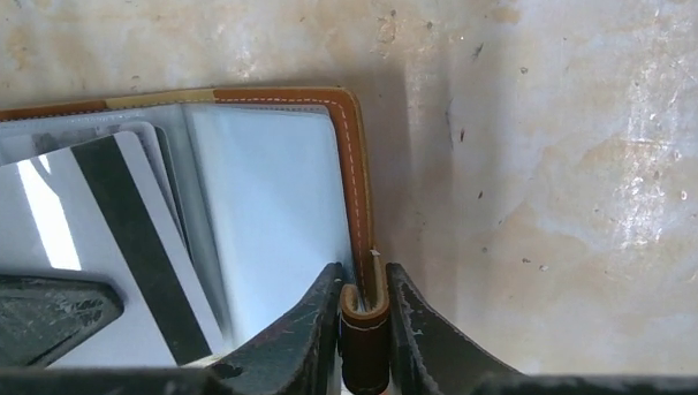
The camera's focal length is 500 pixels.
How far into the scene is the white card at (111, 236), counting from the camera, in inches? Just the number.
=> 6.4
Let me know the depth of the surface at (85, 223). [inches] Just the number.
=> 6.3
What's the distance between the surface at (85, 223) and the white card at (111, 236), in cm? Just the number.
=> 0.8
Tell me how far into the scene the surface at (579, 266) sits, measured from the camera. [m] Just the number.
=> 0.144
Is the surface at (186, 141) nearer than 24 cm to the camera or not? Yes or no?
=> yes
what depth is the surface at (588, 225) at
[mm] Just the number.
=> 140
